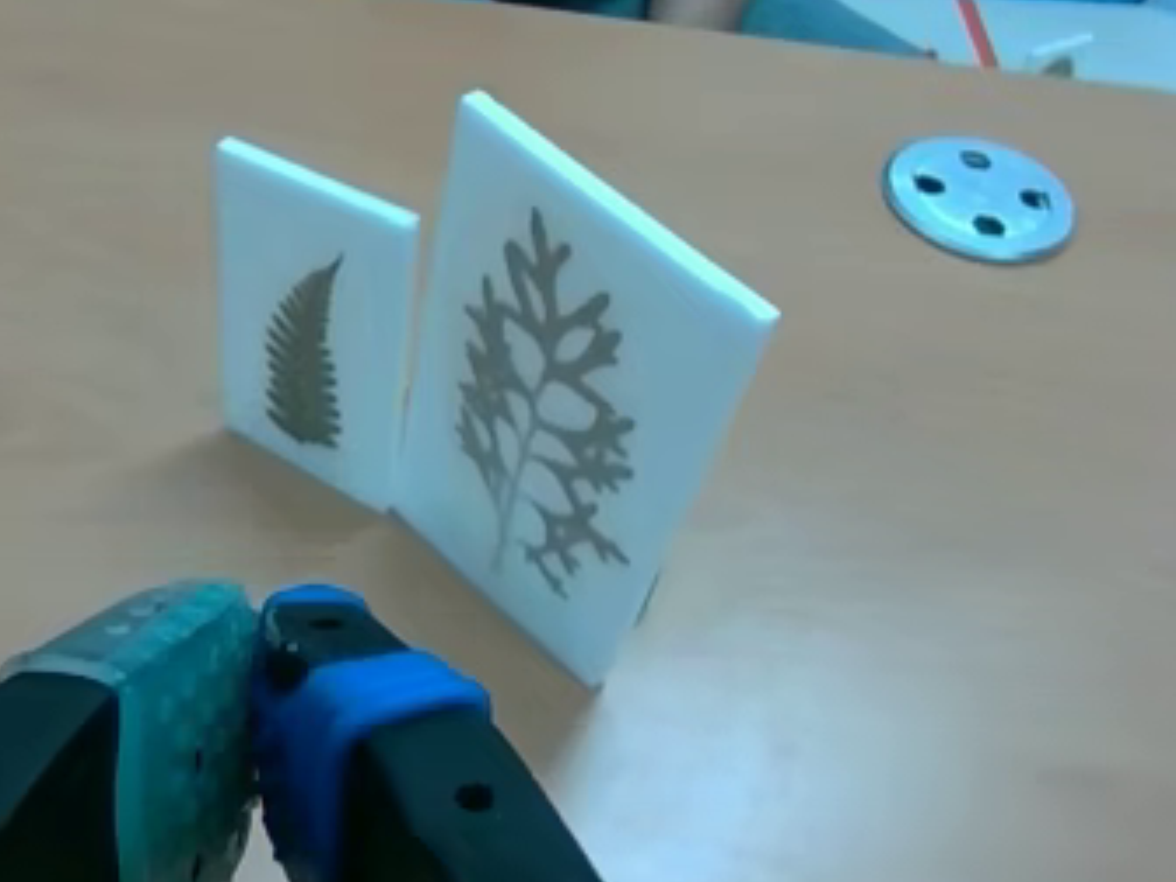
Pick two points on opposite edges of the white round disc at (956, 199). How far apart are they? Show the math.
Real size: about 7.8 cm
Opposite edges: (887, 199), (1072, 199)
Size in the image = 1072 - 887 = 185 px
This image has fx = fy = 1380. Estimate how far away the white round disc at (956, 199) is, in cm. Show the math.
Depth = focal length * real size / size in the image = 1380 * 7.8 / 185 = 58.2 cm
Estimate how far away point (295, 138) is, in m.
0.554
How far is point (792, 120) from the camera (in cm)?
58.2
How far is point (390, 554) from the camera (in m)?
0.436
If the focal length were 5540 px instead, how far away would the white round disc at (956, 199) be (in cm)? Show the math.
Depth = focal length * real size / size in the image = 5540 * 7.8 / 185 = 233.6 cm
